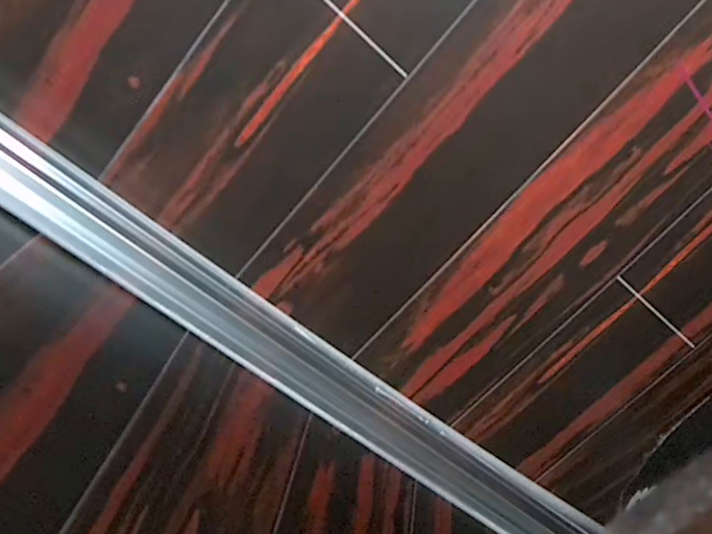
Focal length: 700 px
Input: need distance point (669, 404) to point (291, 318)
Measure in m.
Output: 0.353 meters
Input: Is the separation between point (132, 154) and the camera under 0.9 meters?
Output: yes
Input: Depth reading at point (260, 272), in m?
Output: Roughly 0.610 meters from the viewpoint.
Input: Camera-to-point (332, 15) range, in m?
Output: That's 0.497 meters.
